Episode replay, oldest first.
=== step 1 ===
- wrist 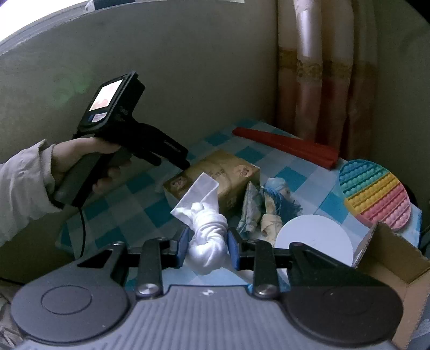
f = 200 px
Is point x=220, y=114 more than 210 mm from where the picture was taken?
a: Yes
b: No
a
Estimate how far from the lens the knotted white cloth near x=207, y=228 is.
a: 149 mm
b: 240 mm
a
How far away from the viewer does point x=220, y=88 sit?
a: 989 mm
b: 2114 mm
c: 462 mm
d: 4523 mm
c
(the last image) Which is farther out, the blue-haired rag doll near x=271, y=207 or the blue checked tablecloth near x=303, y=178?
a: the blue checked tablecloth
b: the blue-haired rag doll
a
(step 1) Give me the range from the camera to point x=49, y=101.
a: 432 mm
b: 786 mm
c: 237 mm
c
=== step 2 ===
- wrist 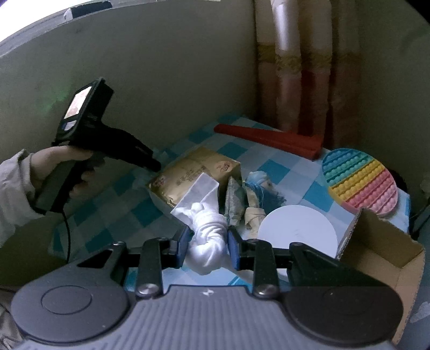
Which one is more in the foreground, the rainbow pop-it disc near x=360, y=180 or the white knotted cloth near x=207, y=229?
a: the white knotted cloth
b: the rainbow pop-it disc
a
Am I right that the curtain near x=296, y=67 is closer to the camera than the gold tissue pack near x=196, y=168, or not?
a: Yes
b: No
b
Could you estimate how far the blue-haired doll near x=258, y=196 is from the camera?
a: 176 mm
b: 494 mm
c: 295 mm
c
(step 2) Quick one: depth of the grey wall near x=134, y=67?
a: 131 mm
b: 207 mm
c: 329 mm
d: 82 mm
c
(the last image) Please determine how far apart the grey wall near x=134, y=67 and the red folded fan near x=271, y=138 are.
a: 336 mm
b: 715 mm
a
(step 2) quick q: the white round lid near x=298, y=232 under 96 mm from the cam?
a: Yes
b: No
b
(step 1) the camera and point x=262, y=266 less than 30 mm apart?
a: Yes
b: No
b
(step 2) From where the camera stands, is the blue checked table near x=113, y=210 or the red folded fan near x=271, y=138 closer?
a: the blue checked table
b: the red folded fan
a
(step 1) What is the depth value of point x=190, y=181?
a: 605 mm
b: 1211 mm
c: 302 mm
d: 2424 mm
c
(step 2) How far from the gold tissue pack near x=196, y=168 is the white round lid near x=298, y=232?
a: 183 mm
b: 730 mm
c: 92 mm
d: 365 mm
a
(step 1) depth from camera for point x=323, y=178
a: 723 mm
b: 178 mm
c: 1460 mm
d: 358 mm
d
